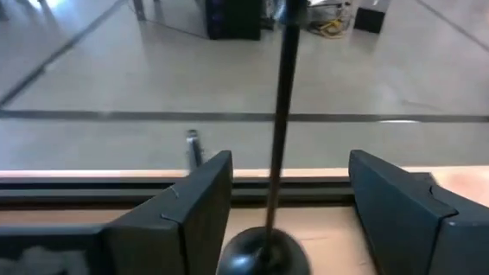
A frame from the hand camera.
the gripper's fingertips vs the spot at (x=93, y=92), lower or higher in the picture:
Lower.
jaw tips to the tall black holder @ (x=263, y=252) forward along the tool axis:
0.05 m.
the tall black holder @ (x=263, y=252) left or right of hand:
Left.
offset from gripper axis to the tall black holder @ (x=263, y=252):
Left 0.02 m and down 0.09 m.
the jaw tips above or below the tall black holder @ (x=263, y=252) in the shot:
Above.
